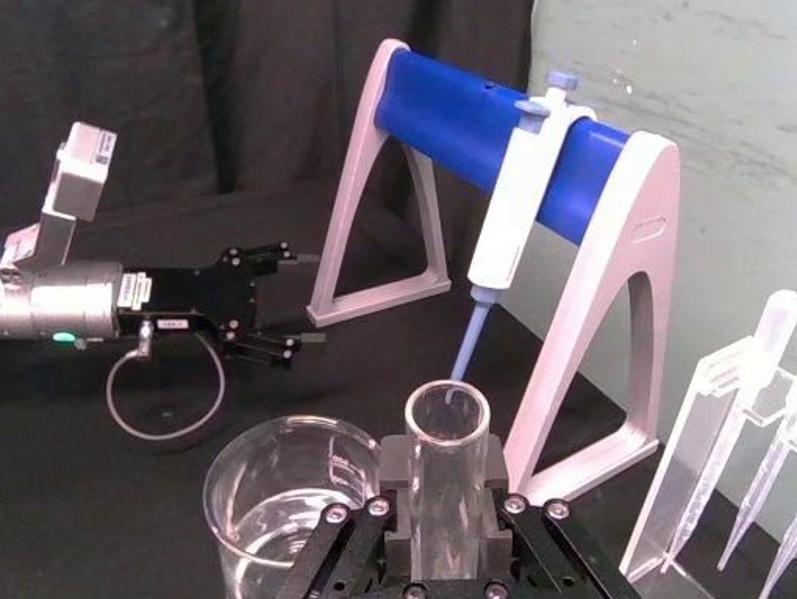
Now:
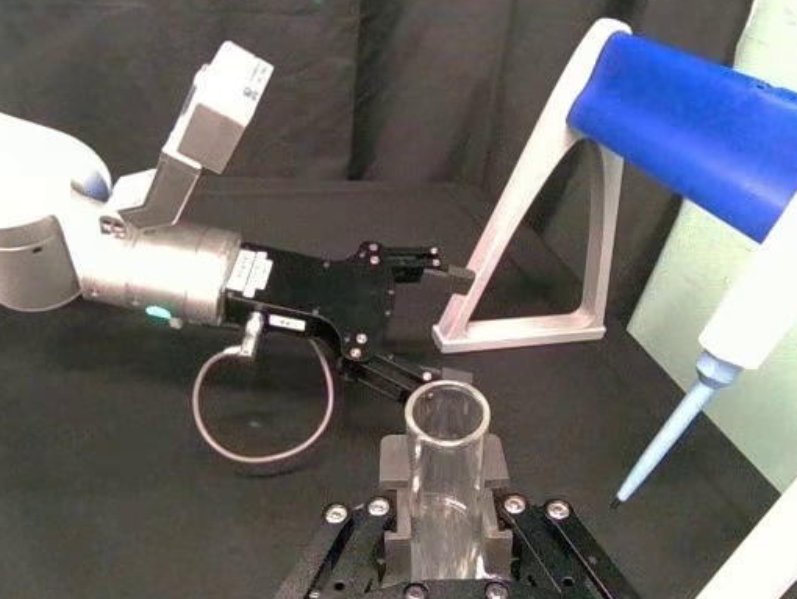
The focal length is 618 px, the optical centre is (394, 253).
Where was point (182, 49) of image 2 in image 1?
[38, 102]
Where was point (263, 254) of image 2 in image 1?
[142, 274]
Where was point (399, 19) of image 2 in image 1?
[236, 45]
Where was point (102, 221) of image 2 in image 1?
[1, 273]
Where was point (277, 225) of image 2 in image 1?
[161, 245]
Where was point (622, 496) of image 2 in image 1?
hidden
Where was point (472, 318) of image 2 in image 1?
[337, 293]
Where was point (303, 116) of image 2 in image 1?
[167, 144]
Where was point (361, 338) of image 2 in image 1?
[233, 324]
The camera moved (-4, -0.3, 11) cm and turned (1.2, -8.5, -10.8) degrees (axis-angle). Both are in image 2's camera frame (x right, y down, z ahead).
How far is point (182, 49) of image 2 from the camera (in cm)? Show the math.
Match in image 1: (38, 102)
Lens distortion: small
With the camera's turn undone = (38, 102) rotated by (-1.2, 8.5, 10.8) degrees = (182, 74)
Parallax in y = 74 - 49 = 25 px
Pixels from centre = 74 - 253 = -179 px
Depth = (focal length × move down - pixels from centre × move ahead) / parallax = (618 × (-0.3) - (-179) × 11) / 25 = (-185.4 - (-1969)) / 25 = 1783.6 / 25 = 71.3 cm
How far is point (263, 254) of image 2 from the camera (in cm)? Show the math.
Match in image 1: (142, 274)
Lens distortion: small
With the camera's turn undone = (142, 274) rotated by (-1.2, 8.5, 10.8) degrees = (242, 249)
Parallax in x = 242 - 263 = -21 px
Pixels from centre = 242 - 394 = -152 px
Depth = (focal length × move right - pixels from centre × move ahead) / parallax = (618 × (-4) - (-152) × 11) / (-21) = (-2472 - (-1672)) / (-21) = -800 / (-21) = 38.1 cm
